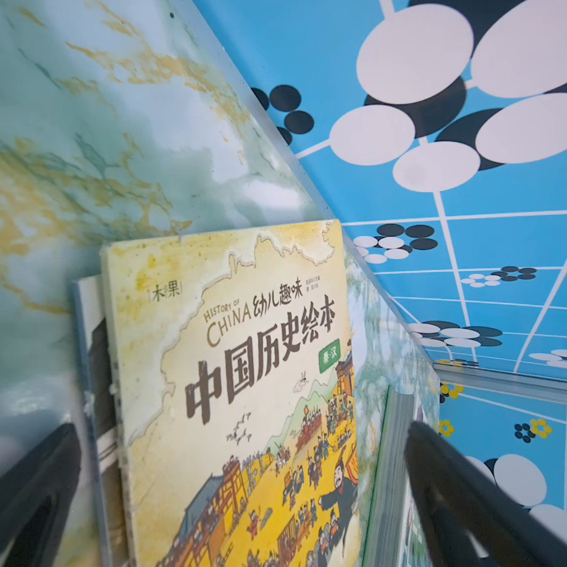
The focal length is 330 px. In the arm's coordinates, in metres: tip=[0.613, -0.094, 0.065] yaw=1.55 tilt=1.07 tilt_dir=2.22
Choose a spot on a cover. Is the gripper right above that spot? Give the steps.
Cover: pixel (231, 330)
Spot straight below the gripper: (164, 418)
Error right in the image ~ 0.035 m
Error up in the image ~ 0.025 m
Image right, in the arm's axes = (cos(yaw), sin(yaw)) = (cos(1.55), sin(1.55)) = (0.021, 1.000)
Image up, in the arm's axes = (-sin(yaw), cos(yaw)) = (-1.000, 0.021)
Move = error right * image right + error up * image up = 0.035 * (0.021, 1.000) + 0.025 * (-1.000, 0.021) = (-0.024, 0.036) m
New position = tip + move = (0.613, -0.094) + (-0.024, 0.036) = (0.589, -0.058) m
Length of the move = sqrt((-0.024)**2 + 0.036**2) = 0.043 m
Lined up (within 0.02 m)? 0.043 >= 0.02, so no
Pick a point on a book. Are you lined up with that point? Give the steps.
Book: pixel (89, 302)
Spot straight below the gripper: (164, 418)
Error right in the image ~ -0.026 m
Error up in the image ~ 0.037 m
Image right, in the arm's axes = (cos(yaw), sin(yaw)) = (cos(1.55), sin(1.55)) = (0.021, 1.000)
Image up, in the arm's axes = (-sin(yaw), cos(yaw)) = (-1.000, 0.021)
Move = error right * image right + error up * image up = -0.026 * (0.021, 1.000) + 0.037 * (-1.000, 0.021) = (-0.038, -0.025) m
New position = tip + move = (0.613, -0.094) + (-0.038, -0.025) = (0.575, -0.119) m
Length of the move = sqrt((-0.038)**2 + (-0.025)**2) = 0.045 m
Lined up (within 0.02 m)? 0.045 >= 0.02, so no
